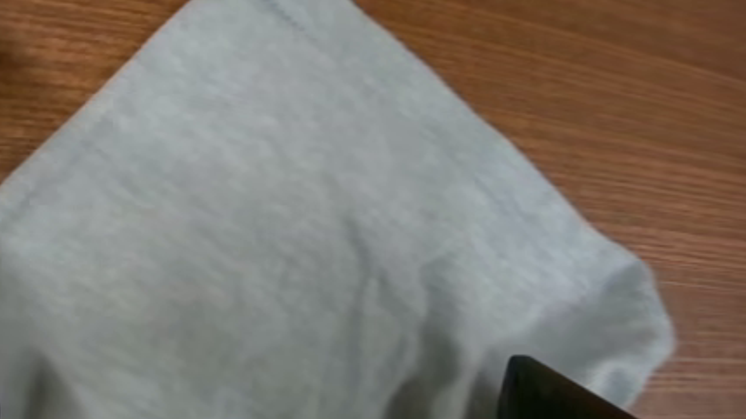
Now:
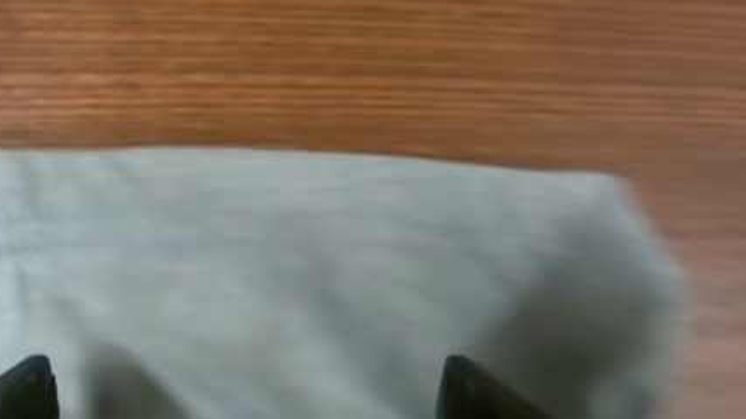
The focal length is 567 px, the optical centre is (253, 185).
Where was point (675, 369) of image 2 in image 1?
out of view
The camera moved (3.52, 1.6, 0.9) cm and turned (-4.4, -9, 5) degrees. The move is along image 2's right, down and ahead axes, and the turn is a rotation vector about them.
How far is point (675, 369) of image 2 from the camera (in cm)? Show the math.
In image 1: out of view, so can't triangulate
Estimated depth ≈ 13.5 cm
